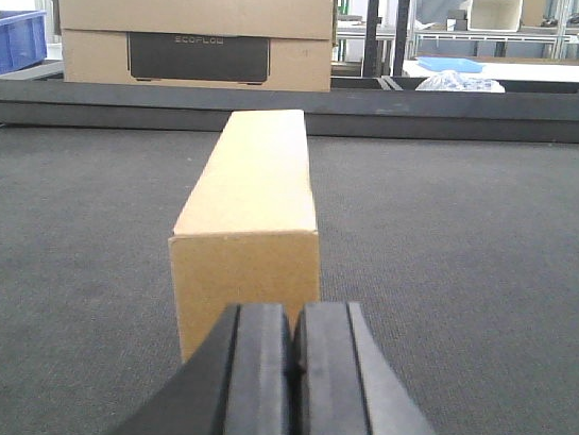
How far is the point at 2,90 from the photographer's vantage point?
2.931ft

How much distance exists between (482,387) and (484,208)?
32.6cm

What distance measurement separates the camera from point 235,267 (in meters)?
0.18

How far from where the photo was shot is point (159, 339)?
373 millimetres

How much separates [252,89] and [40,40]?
1248 millimetres

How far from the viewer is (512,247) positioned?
1.752ft

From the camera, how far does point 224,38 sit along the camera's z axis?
882 millimetres

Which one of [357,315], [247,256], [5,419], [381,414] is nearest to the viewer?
[381,414]

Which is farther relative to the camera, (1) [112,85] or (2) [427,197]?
(1) [112,85]

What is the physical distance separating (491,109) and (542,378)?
2.122ft

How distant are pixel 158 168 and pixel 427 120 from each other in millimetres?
473

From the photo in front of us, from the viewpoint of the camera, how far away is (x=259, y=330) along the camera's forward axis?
0.330 ft

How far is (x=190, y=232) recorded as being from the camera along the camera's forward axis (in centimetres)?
17.9

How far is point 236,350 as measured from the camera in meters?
0.10

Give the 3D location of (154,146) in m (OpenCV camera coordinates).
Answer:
(-0.214, -0.112, 0.824)

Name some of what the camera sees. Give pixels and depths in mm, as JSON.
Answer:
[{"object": "package", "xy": [249, 222], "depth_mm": 186}, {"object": "stacked cartons", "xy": [193, 24], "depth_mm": 871}]

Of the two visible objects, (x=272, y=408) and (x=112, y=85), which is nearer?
(x=272, y=408)

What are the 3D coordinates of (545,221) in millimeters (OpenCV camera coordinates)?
(285, 4, 596)
